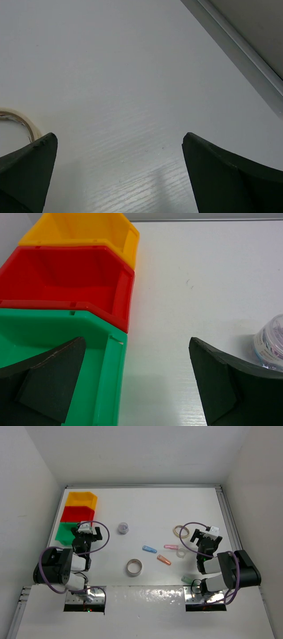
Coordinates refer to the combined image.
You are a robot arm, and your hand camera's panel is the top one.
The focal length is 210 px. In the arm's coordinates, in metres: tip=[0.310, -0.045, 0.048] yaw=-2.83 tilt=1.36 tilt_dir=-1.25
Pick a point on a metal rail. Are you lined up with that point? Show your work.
Metal rail: pixel (237, 46)
Spot straight below the gripper: (122, 161)
Gap right in the image ≈ 0.163 m
Gap up in the image ≈ 0.165 m
Image right, in the arm's axes = (cos(yaw), sin(yaw)) = (cos(-2.83), sin(-2.83)) = (-0.952, -0.307)
Image up, in the arm's axes = (-sin(yaw), cos(yaw)) = (0.307, -0.952)
Move = gap right · image right + gap up · image up = 0.163 · (-0.952, -0.307) + 0.165 · (0.307, -0.952) = (-0.105, -0.207) m
New position = tip + move = (0.310, -0.045) + (-0.105, -0.207) = (0.205, -0.252) m
Distance to move = √((-0.105)² + (-0.207)²) = 0.232 m
Lined up (within 0.02 m)? 0.232 ≥ 0.02, so no
